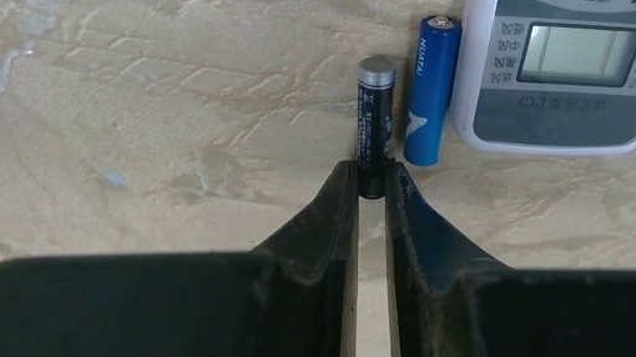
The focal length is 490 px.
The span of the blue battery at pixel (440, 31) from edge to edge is 11 millimeters.
